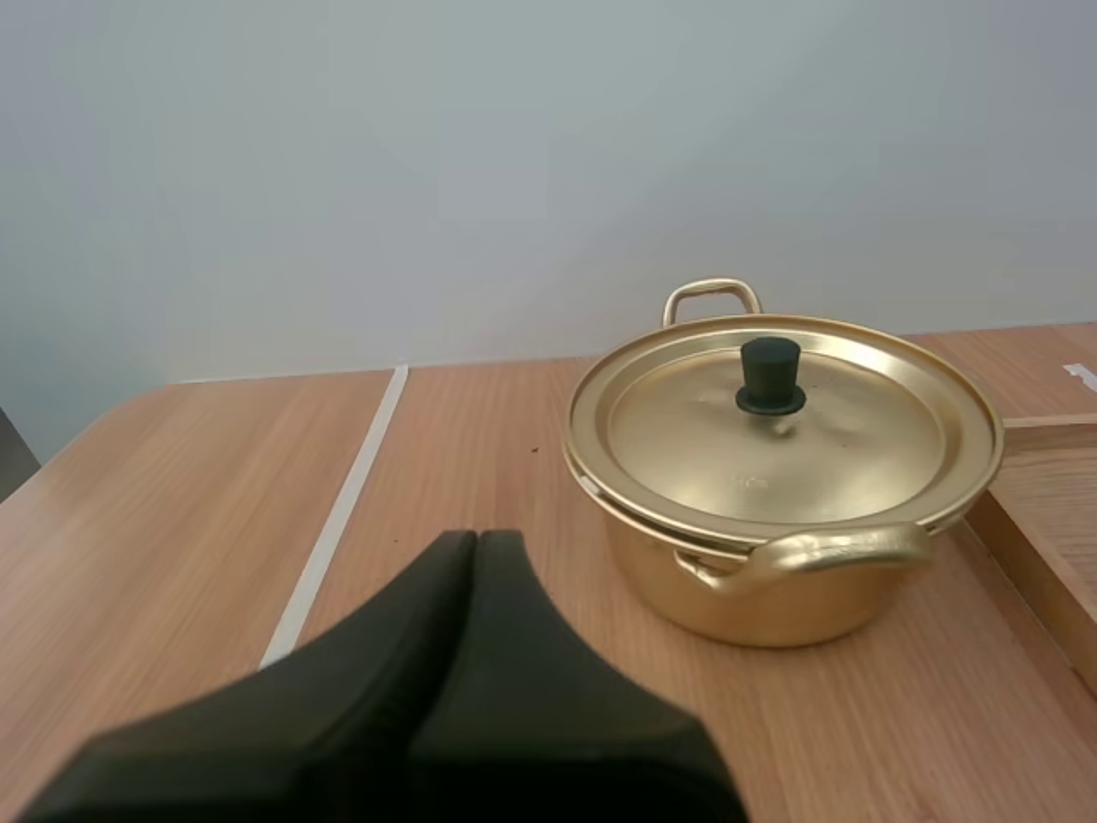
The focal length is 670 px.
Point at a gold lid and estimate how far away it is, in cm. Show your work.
Position in the image: (893, 441)
Edges: (593, 367), (971, 502)
Size in the image = sqrt((971 - 593)^2 + (502 - 367)^2) = 401 px
True size: about 16.6 cm
Depth = focal length * true size / size in the image = 670 * 16.6 / 401 = 27.7 cm
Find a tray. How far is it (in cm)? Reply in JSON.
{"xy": [1034, 518], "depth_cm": 30.0}
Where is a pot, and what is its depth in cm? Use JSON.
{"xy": [775, 463], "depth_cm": 25.0}
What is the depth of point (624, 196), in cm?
43.2
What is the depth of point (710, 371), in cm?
31.5
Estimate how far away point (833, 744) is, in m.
0.229
